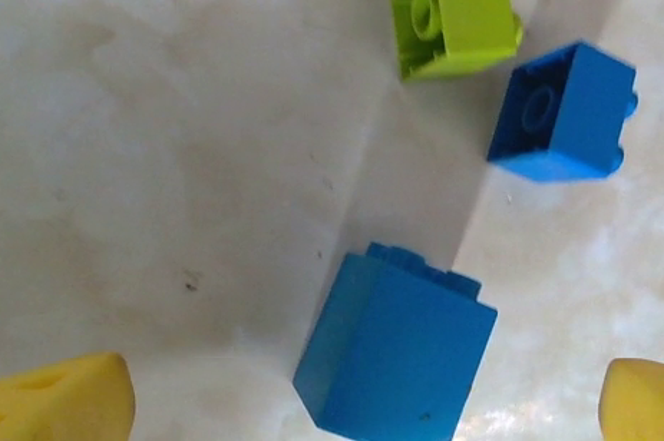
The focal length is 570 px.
Should the small blue brick at pixel [561, 112] be moved right in order to line up with the stationary gripper? True or false?
Answer: false
Toward the small blue brick at pixel [561, 112] in the image: is the large blue brick at pixel [396, 354] moved up or down?
Answer: up
In the photo, is the large blue brick at pixel [396, 354] right or left of the small blue brick at pixel [561, 112]?
Answer: left
Can you tell me whether moving the gripper 1.4 centimetres forward would bring its fingertips beyond the large blue brick at pixel [396, 354]? True or false?
Answer: false
